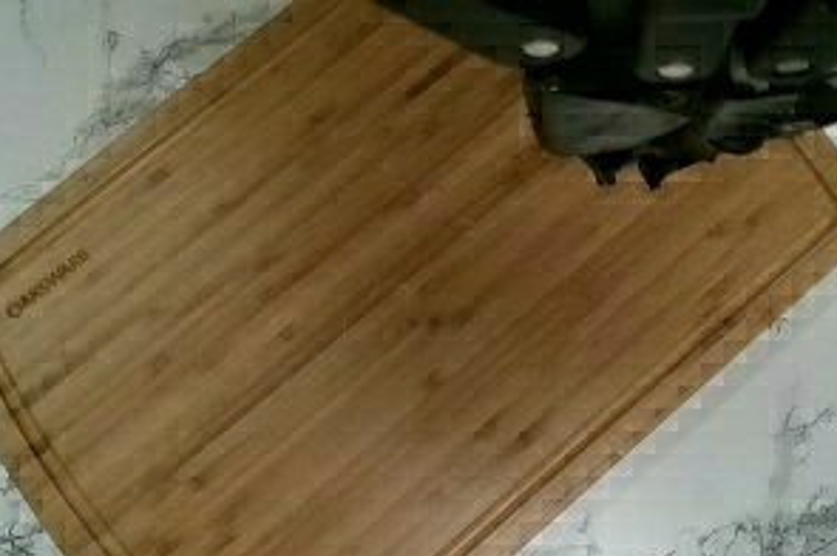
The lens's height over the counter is 43.7 cm.
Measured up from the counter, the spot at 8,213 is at 0.0 cm.
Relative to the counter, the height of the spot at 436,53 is 1.7 cm.
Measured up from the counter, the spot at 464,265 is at 1.5 cm.
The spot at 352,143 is 1.5 cm above the counter.
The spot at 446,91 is 1.7 cm above the counter.
